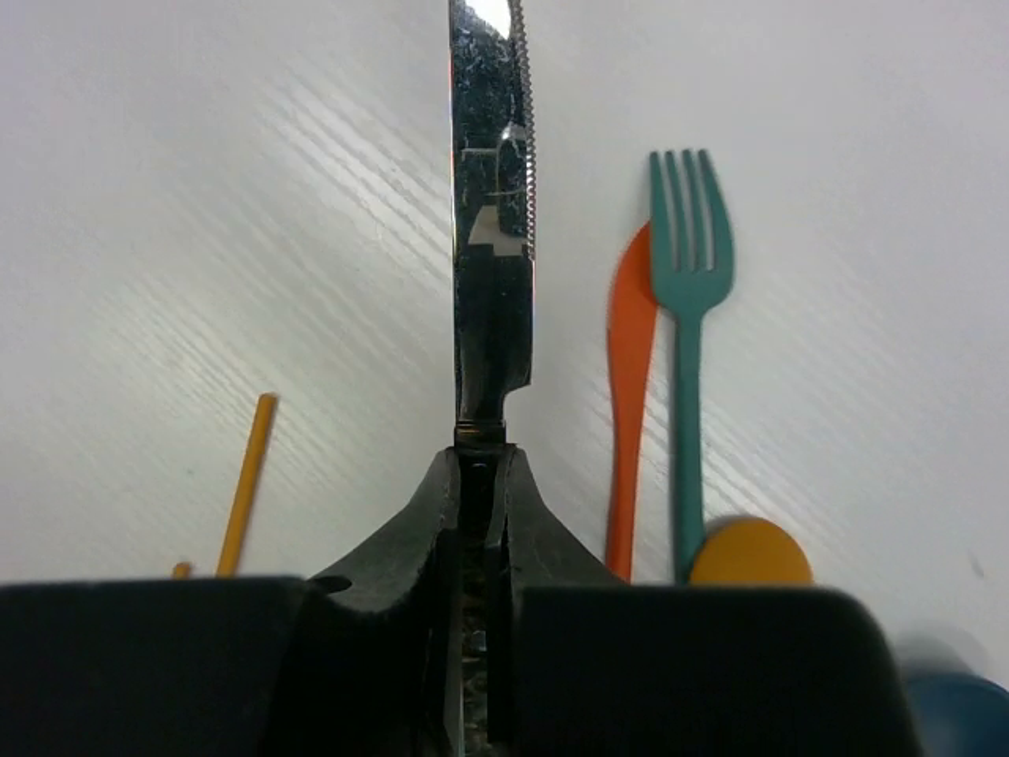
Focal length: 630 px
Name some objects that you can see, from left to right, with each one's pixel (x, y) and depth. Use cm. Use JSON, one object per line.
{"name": "yellow stick", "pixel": [259, 436], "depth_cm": 18.6}
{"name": "orange plastic knife", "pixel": [632, 311], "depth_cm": 18.1}
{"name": "teal plastic fork", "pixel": [692, 257], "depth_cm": 17.2}

